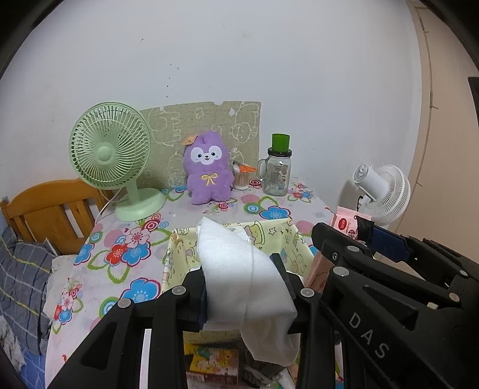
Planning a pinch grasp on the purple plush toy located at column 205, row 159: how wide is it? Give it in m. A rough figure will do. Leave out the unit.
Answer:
0.12
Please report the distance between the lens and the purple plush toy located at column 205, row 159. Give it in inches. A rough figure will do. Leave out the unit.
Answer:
20
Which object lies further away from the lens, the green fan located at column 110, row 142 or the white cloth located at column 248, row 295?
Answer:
green fan
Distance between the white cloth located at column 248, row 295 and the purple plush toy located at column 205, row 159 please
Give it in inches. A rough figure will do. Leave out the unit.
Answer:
19
